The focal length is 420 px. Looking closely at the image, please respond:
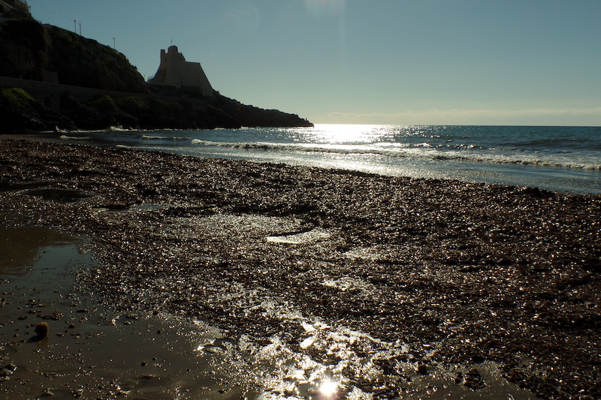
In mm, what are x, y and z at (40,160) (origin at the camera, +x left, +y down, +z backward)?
(8142, -1249, -13133)

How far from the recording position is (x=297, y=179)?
12.2 m

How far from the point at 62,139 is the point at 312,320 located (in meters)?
27.5

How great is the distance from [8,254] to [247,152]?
20.5m

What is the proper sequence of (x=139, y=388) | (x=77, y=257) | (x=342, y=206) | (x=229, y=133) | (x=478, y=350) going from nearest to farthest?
(x=139, y=388), (x=478, y=350), (x=77, y=257), (x=342, y=206), (x=229, y=133)

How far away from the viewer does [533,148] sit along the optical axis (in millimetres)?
32156

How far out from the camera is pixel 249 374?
9.52ft

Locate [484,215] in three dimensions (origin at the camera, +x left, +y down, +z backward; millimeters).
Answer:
(-3481, 285, -7934)

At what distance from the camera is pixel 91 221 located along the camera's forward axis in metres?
6.87

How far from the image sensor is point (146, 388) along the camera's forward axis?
106 inches

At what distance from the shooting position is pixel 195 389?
2717 mm

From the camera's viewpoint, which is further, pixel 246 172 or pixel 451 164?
pixel 451 164

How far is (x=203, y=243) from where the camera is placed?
19.7 ft

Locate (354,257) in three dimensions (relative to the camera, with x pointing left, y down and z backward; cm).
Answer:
(-73, 77, -558)

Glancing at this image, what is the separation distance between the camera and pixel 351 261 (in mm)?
5414

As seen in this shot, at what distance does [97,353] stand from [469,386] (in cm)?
266

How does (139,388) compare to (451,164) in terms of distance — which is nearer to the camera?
(139,388)

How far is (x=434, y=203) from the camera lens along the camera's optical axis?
895 cm

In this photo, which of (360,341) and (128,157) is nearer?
(360,341)

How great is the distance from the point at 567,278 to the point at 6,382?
5.40 m

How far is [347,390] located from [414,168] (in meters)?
15.7

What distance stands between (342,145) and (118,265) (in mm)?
34356

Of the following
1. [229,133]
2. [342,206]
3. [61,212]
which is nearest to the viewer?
[61,212]
